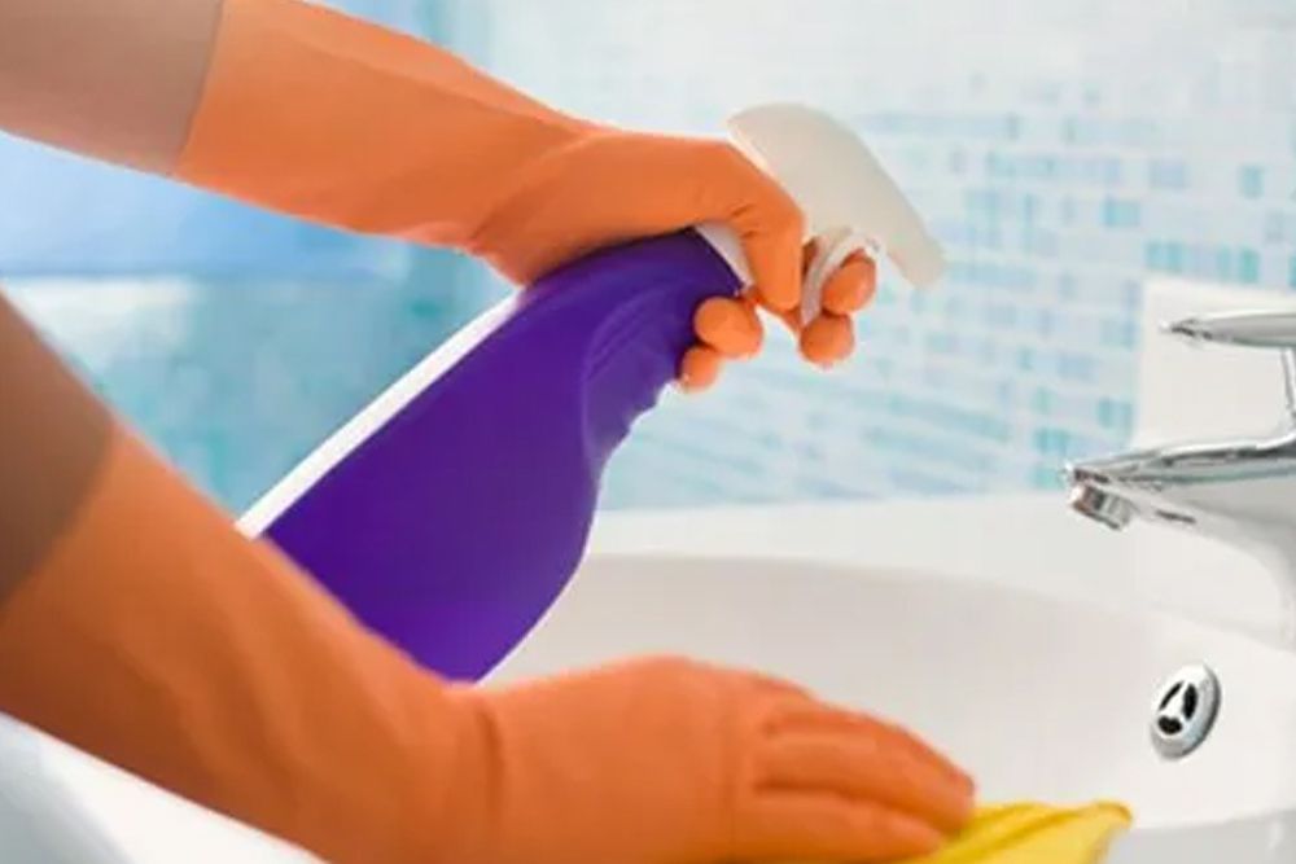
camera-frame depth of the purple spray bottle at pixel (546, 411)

approximately 101.9 cm

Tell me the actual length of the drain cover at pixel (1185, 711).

approximately 3.5 cm

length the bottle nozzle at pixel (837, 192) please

approximately 8.1 cm

